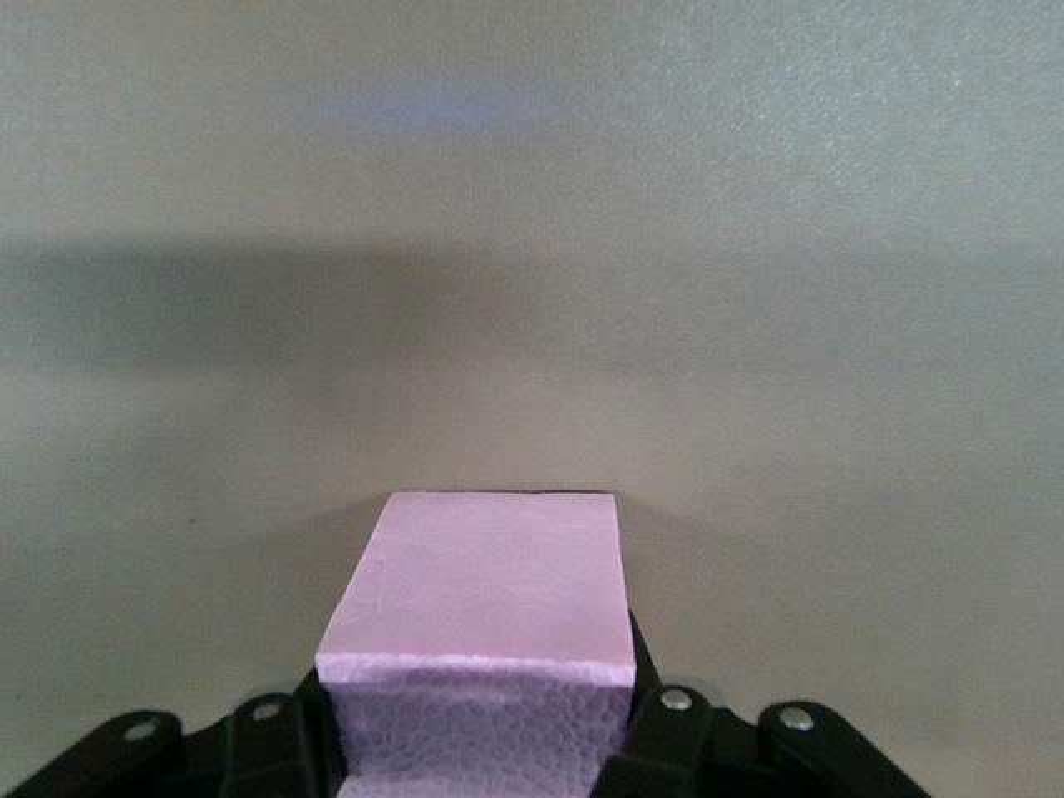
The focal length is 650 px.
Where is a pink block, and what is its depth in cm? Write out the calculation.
Location: (474, 660)
Edges: (321, 645), (632, 645)
Size in the image = 632 - 321 = 311 px
True size ≈ 5.6 cm
Distance from the camera = focal length × true size / size in the image = 650 × 5.6 / 311 = 11.7 cm
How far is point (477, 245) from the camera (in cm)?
15.7
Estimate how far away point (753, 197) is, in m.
0.155
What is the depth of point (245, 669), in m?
0.194
